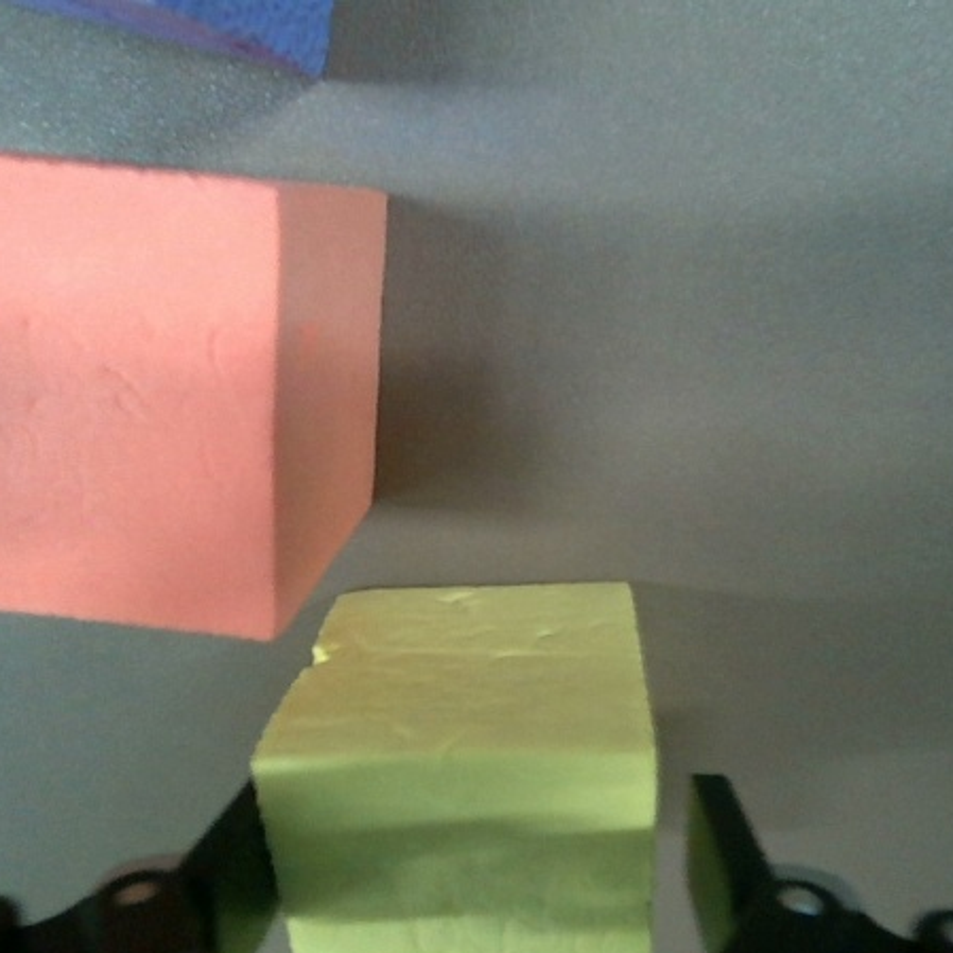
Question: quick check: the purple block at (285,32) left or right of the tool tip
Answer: left

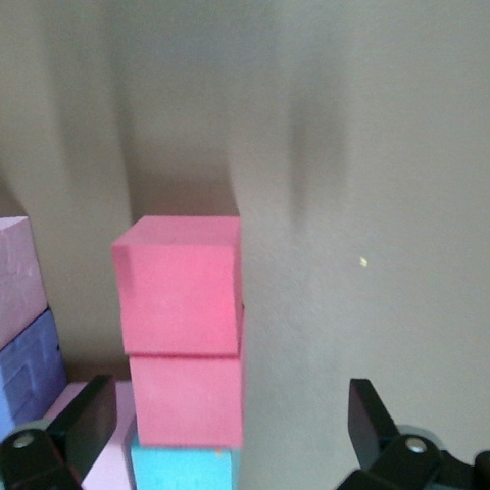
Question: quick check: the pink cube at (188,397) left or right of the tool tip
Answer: left

